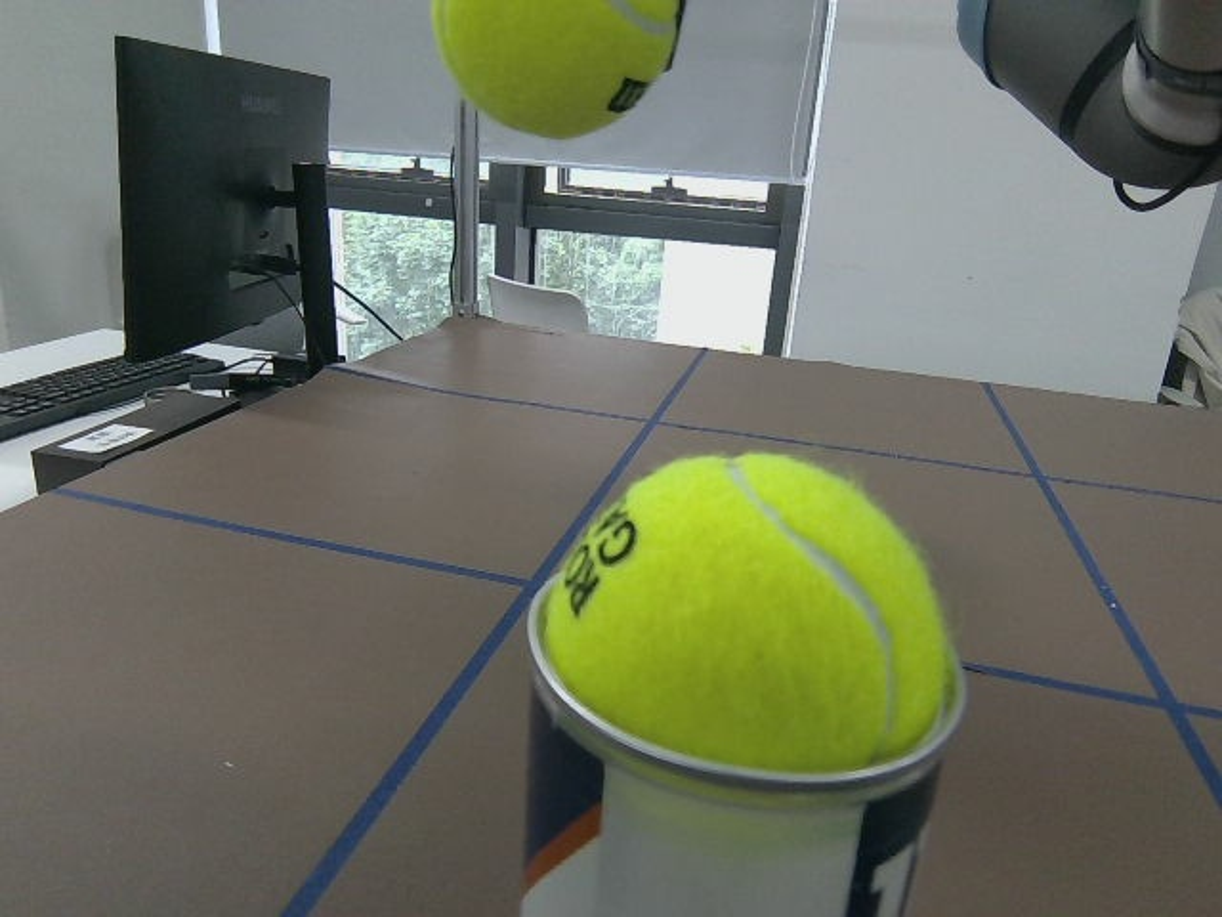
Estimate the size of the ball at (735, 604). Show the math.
Real span ≈ 6.5 cm
Endpoints: (565, 562), (953, 659)
Span in pixels = √((953 - 565)² + (659 - 562)²) = 400 px
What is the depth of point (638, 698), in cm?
13.1
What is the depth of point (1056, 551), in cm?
72.9
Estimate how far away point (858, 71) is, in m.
2.184
